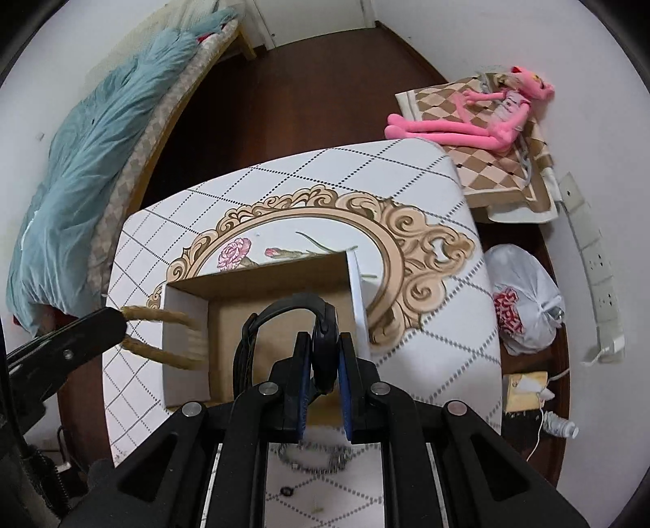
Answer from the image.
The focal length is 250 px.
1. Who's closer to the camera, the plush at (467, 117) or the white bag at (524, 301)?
white bag
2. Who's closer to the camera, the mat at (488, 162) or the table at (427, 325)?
table
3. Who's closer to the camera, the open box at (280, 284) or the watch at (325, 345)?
watch
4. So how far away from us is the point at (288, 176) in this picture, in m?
0.298
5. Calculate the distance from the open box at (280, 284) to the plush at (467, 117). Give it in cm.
69.9
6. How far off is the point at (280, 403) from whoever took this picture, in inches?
3.0
